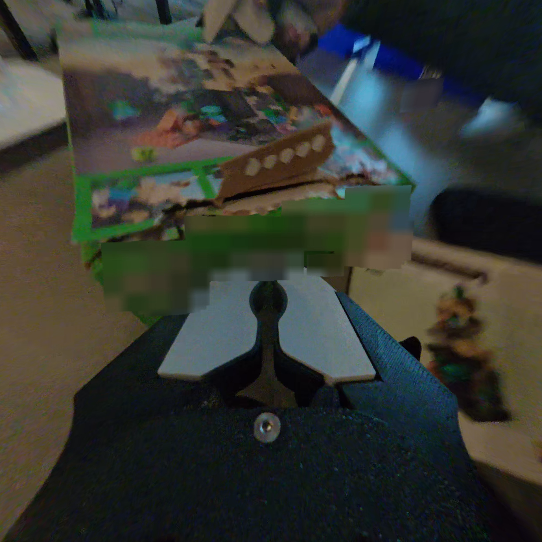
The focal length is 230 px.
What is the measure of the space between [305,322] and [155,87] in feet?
0.617

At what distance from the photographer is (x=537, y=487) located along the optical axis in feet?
0.507

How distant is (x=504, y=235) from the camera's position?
0.811 feet

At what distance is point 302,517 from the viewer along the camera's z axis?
0.125 feet

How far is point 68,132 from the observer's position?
0.406 feet

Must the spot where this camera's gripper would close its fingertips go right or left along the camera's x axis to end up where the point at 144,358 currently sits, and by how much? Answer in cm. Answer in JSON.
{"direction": "left", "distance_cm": 3.6}

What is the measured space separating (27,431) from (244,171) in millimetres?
197

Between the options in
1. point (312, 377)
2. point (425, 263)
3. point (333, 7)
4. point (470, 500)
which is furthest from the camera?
point (333, 7)

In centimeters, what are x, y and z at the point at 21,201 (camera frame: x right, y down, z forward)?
(-23.6, -6.5, 21.5)

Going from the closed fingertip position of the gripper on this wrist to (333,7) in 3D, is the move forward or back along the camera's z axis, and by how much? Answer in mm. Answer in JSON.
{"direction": "forward", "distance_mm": 107}

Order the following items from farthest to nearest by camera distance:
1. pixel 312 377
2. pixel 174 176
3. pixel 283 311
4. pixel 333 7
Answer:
pixel 333 7 → pixel 174 176 → pixel 283 311 → pixel 312 377

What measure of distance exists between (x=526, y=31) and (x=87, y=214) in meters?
0.398

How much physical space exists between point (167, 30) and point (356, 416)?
32.2 centimetres

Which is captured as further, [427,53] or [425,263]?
[427,53]

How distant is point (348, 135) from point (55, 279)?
0.259m

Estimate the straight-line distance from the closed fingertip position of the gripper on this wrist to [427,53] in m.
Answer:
0.320

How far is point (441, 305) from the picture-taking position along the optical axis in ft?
0.680

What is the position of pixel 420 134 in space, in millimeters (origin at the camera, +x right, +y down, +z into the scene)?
(240, -219, 366)

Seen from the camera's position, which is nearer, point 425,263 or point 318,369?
point 318,369

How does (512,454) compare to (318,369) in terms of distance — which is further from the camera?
(512,454)

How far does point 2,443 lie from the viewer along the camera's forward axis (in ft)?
0.432

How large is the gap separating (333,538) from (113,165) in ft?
0.497

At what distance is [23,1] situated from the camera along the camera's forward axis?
2085mm

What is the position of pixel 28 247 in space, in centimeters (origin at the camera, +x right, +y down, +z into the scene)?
(-20.6, -2.0, 19.3)

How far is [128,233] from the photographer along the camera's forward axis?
0.312 ft

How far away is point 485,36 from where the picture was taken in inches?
8.95

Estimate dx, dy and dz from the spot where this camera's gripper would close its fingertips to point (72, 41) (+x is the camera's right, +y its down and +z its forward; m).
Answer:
(-0.146, -0.162, 0.026)
